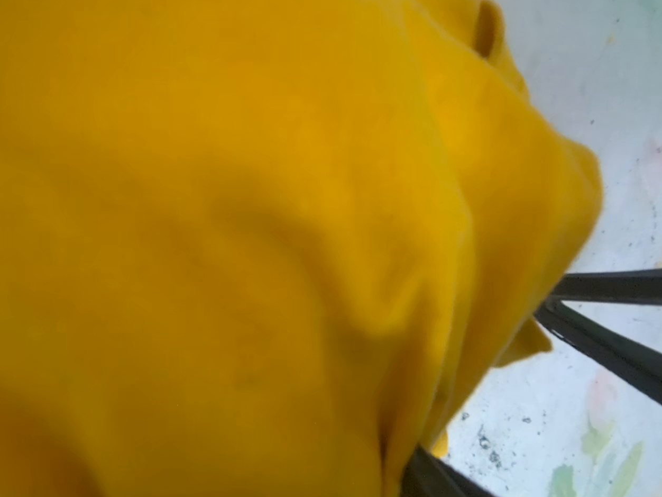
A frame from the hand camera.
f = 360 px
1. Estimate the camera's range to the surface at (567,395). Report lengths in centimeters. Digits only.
22.1
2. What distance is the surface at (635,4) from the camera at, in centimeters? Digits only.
19.8
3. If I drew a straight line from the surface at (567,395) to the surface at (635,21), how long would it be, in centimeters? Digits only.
18.1
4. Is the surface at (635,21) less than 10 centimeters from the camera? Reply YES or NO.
NO.
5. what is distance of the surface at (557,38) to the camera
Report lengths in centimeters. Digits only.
16.7
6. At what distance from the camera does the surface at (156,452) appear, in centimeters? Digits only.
6.9
